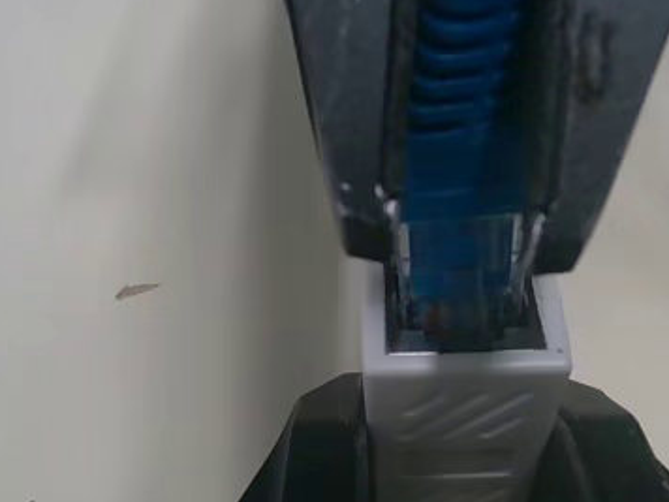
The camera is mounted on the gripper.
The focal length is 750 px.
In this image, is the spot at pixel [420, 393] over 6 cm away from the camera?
yes

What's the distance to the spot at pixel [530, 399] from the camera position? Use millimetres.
Around 72 mm.

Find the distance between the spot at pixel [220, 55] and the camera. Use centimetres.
Roughly 17.8 cm.

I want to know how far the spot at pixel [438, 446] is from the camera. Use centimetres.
Maybe 7.8 cm.

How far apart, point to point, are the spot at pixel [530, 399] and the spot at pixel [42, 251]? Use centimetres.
~9.6 cm

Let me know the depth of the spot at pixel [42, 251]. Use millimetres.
Looks like 134 mm.

